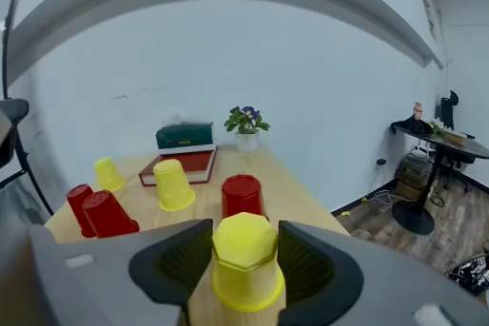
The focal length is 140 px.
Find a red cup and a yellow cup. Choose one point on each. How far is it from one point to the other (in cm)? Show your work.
Red cup: at (242, 193), depth ~ 15.6 cm
Yellow cup: at (245, 264), depth ~ 8.4 cm
Offset in the image plane ~ 3.2 cm
Depth offset = 15.6 - 8.4 = 7.2 cm
Total distance = sqrt(offset in the image plane**2 + depth offset**2) = sqrt(3.2**2 + 7.2**2) = 7.9 cm
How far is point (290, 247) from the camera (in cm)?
8.3
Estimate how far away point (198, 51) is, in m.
0.451
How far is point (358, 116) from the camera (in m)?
0.724
